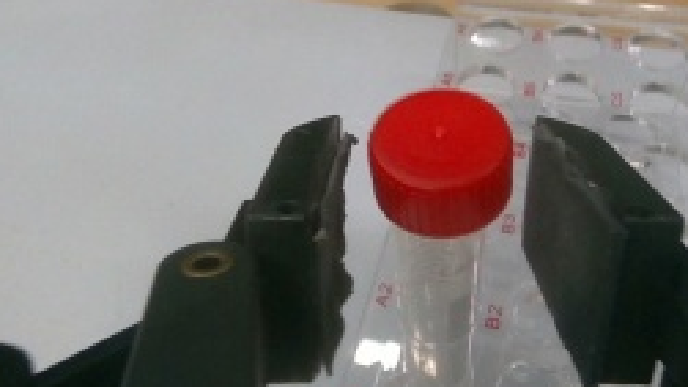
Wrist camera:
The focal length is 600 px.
1. how wide the red cap is?
19 millimeters
